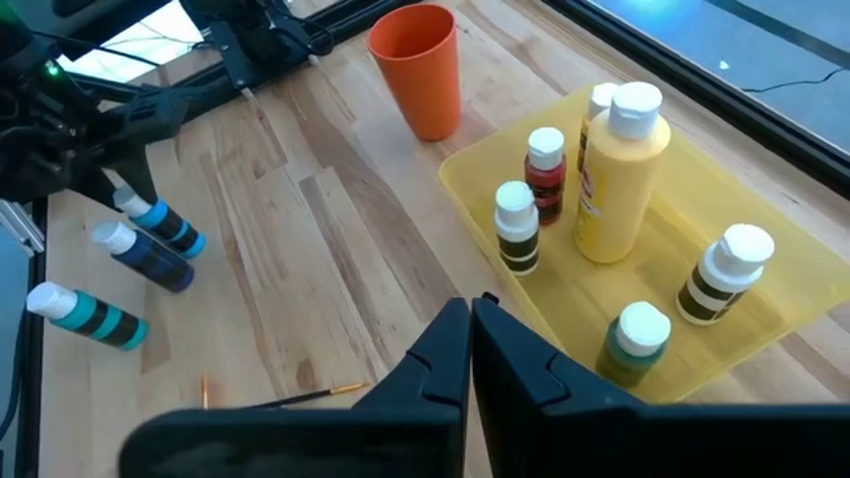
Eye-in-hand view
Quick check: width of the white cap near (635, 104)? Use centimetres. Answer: Close to 2.7 cm.
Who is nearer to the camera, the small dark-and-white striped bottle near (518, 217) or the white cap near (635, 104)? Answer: The white cap sits closer.
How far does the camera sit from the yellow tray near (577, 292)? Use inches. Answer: Close to 14.4 in.
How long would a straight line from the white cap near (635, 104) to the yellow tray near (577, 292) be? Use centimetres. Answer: About 17.2 cm apart.
